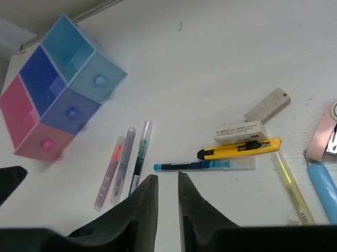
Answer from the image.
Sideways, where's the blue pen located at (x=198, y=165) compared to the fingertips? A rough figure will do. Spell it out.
right by three centimetres

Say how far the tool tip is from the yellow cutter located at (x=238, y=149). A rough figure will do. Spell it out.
nineteen centimetres

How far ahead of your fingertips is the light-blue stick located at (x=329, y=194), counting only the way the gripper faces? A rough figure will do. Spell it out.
five centimetres

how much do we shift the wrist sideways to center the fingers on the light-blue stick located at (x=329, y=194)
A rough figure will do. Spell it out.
right by fifteen centimetres

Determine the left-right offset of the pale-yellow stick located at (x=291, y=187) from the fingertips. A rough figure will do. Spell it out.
right by thirteen centimetres

